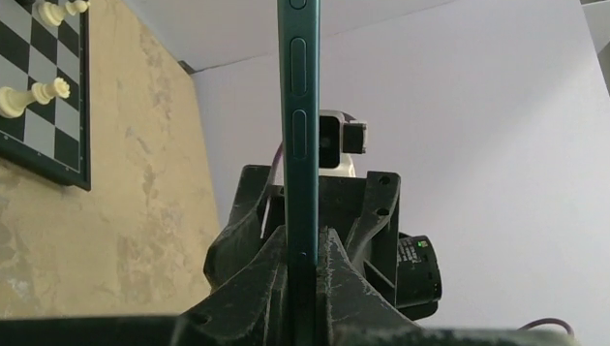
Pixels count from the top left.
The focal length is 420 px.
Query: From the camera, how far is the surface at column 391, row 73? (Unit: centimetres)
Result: 95.2 cm
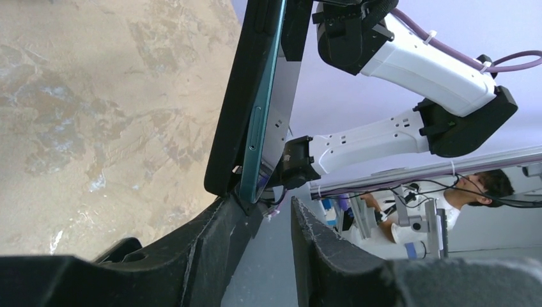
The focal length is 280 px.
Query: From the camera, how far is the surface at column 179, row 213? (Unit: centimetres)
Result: 39.5 cm
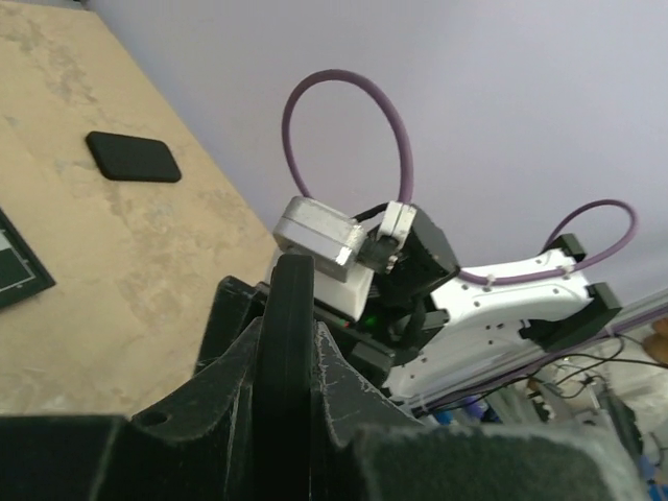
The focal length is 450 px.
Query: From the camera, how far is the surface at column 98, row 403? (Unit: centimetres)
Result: 42.7 cm
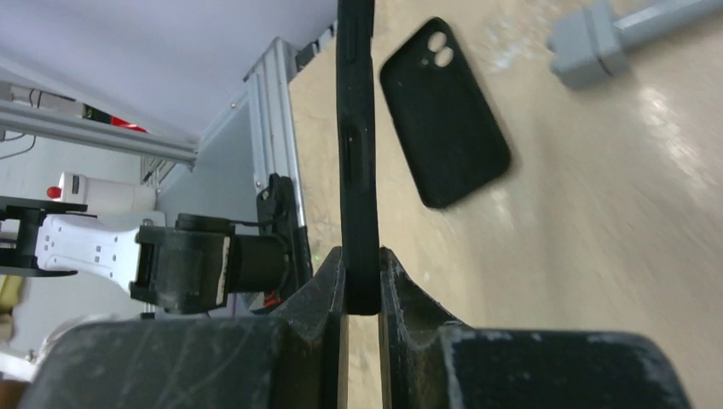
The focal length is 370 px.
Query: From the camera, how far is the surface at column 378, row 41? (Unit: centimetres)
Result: 36.4 cm
